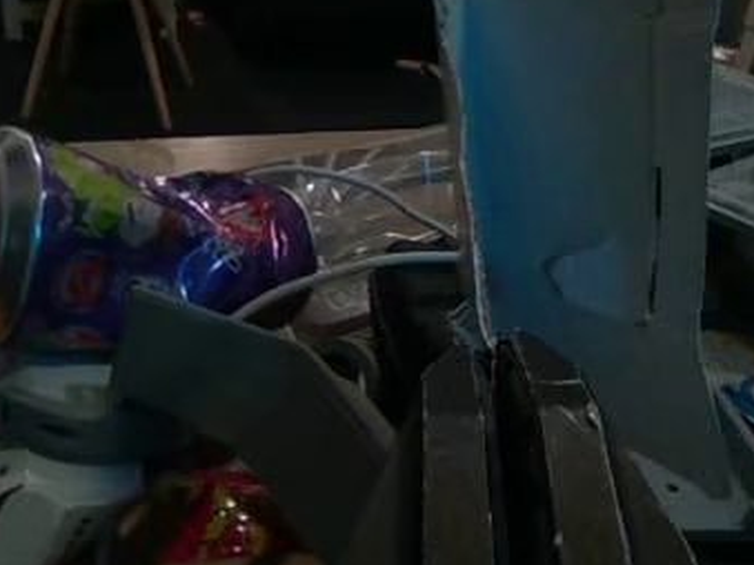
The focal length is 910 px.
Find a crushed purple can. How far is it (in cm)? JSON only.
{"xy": [52, 232], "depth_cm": 23.2}
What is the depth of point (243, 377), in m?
0.207
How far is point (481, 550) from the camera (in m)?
0.069
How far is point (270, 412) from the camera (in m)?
0.203
